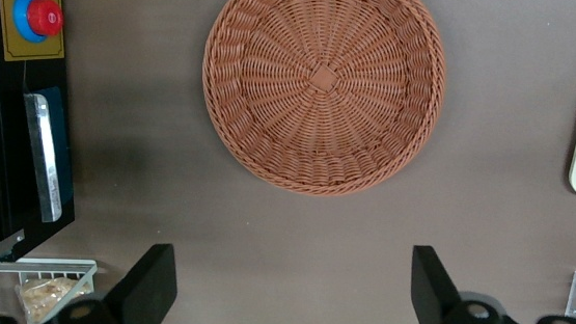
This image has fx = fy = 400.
### By how much should the gripper move forward to bring its tips level with the basket @ (324, 74)?
Roughly 374 mm.

### What lateral correction lines the TCP up with the basket @ (324, 74)?
Roughly 11 mm to the right.

